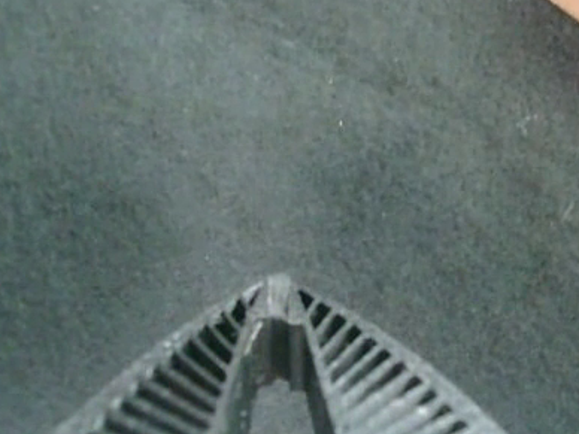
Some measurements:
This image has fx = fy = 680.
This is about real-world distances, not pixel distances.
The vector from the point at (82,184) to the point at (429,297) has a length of 4 inches.
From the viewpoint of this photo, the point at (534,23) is 8 inches away.
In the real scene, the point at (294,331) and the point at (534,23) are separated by 6 inches, point to point.
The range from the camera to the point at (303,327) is 4 inches.
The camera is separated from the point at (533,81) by 8 inches.
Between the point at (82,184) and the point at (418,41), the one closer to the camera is the point at (82,184).
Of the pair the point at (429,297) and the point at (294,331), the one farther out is the point at (429,297).
